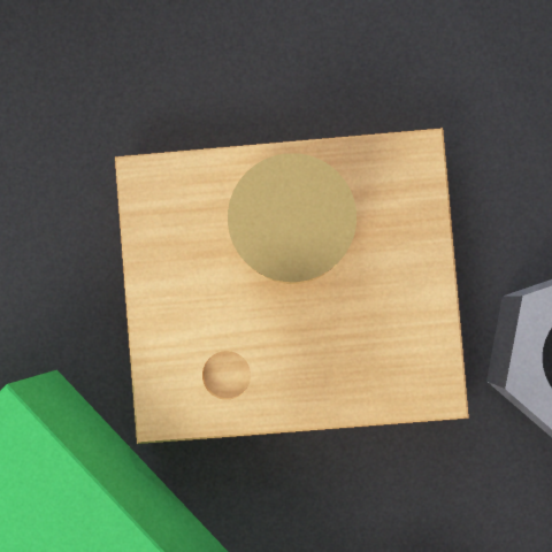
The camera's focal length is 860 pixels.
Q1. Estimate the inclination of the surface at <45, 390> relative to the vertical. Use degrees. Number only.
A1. 0

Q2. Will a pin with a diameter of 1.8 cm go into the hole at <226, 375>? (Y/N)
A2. N

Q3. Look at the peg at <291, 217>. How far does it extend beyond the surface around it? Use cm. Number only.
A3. 2.1

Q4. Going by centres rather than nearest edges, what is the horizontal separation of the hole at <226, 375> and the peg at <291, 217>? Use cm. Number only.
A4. 4.0

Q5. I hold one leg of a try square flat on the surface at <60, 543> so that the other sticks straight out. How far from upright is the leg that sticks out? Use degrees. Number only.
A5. 0

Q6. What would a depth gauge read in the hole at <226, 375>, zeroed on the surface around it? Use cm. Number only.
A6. 0.3

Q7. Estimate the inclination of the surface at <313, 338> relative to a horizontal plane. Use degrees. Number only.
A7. 0

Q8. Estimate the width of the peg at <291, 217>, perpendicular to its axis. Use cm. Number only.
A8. 2.8

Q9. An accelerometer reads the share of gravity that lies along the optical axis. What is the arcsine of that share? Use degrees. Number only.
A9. 88

